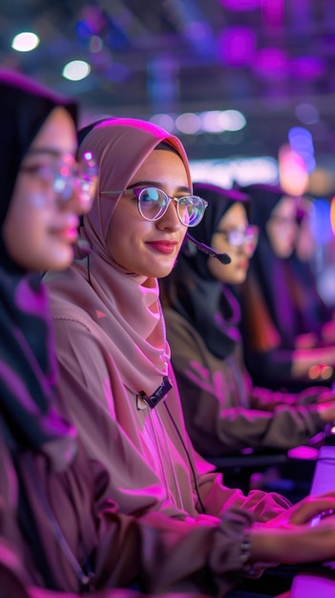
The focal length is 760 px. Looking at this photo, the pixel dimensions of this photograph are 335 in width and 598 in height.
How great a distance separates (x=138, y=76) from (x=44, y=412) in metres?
8.89

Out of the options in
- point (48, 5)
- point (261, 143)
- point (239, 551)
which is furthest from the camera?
point (261, 143)

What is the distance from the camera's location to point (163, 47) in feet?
24.1

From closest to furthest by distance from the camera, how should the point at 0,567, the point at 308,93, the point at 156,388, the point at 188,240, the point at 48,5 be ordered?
1. the point at 0,567
2. the point at 156,388
3. the point at 188,240
4. the point at 48,5
5. the point at 308,93

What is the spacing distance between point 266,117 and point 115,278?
34.8 feet

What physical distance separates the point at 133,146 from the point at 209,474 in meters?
0.76

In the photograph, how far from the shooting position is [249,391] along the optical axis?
2.72 m

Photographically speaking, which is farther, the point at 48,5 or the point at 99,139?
the point at 48,5

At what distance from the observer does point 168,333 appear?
2170 mm

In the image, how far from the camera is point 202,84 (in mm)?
10203

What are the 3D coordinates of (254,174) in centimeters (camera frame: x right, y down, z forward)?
(148, -212, 1303)

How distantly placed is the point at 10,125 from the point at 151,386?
658mm

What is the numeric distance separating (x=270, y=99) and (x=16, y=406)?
31.6 ft

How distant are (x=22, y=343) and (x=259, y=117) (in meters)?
11.1

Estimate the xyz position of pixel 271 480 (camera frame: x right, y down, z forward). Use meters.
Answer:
(0.35, 0.62, 2.61)

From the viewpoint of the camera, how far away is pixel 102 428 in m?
1.28

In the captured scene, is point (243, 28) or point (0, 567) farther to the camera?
point (243, 28)

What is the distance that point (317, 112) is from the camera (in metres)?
10.8

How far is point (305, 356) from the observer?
11.3 ft

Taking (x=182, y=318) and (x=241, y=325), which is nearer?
(x=182, y=318)

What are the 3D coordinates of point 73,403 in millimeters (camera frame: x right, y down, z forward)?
(-158, 175, 1280)

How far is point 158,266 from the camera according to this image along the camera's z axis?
152cm

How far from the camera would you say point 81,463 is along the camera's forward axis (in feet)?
3.78
